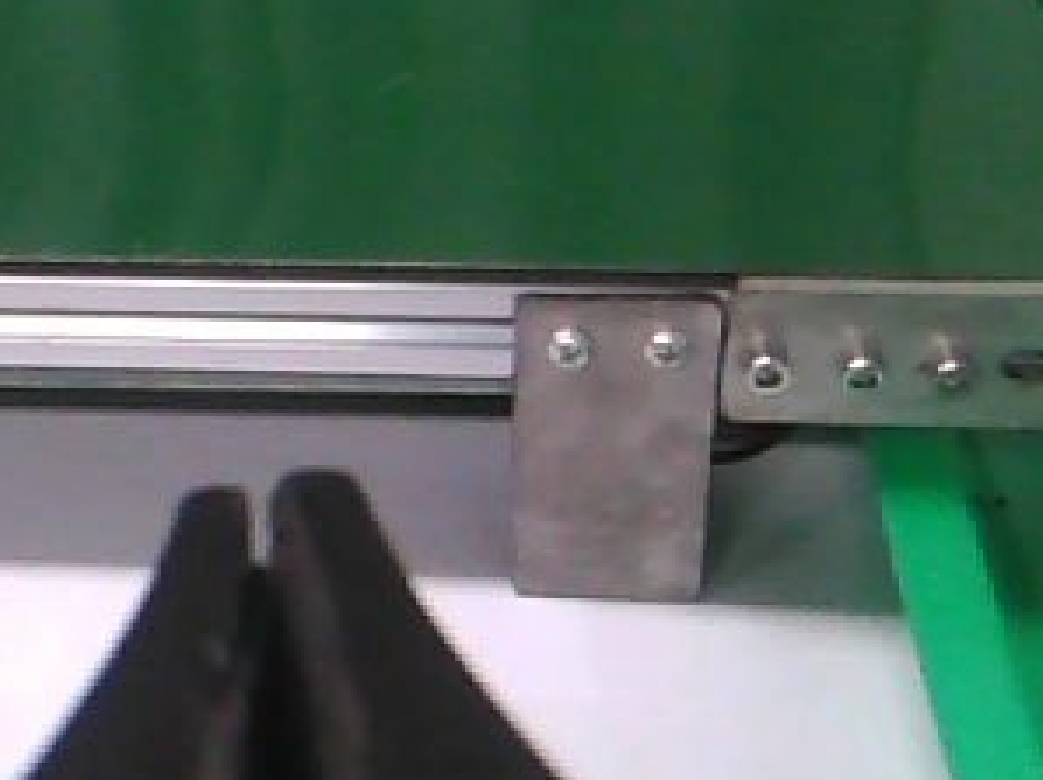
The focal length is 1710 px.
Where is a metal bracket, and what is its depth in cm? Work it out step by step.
Location: (610, 369)
Endpoints: (516, 447), (708, 447)
Span in the image = 708 − 516 = 192 px
True span ≈ 3.2 cm
Depth = focal length × true span / span in the image = 1710 × 3.2 / 192 = 28.5 cm
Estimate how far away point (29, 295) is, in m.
0.297
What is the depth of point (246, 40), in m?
0.355
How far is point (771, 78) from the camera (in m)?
0.330
